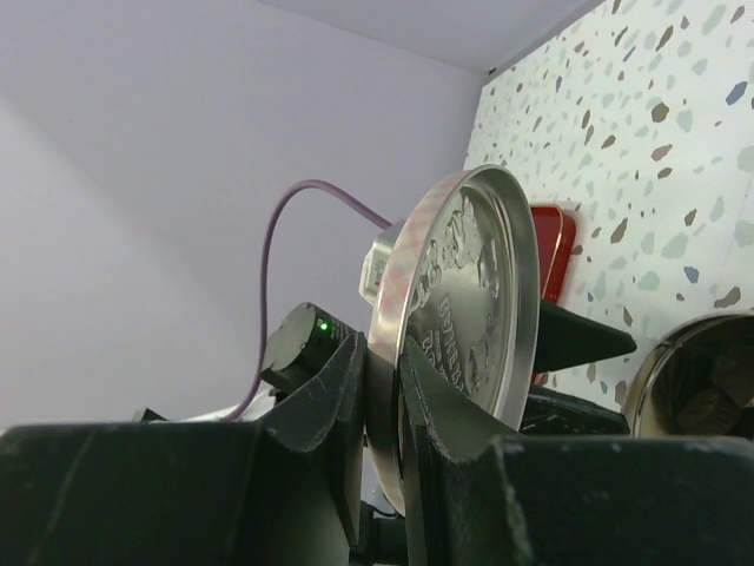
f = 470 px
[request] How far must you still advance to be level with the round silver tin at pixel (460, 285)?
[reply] The remaining forward travel before the fingers are even with the round silver tin at pixel (460, 285) is 1.7 in.
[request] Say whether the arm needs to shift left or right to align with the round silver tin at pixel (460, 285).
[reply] The side of the gripper that the round silver tin at pixel (460, 285) is on is the right.
